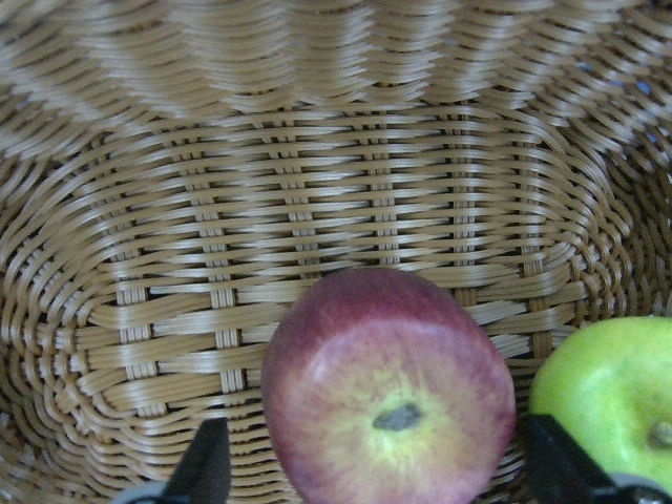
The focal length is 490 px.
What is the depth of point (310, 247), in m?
0.188
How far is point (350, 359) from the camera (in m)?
0.129
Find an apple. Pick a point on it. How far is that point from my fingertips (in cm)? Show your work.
Where the fingertips would meet: pixel (374, 427), depth ≈ 16.0 cm
Apple: pixel (389, 387), depth ≈ 12.8 cm
Ahead = object depth - fingertip depth = 12.8 - 16.0 = -3.2 cm
Right of the fingertips ≈ 0.2 cm
Down from the fingertips ≈ -2.2 cm
Total distance = √(ahead² + right² + down²) = √((-3.2)² + 0.2² + (-2.2)²) = 3.9 cm
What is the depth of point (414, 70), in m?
0.167
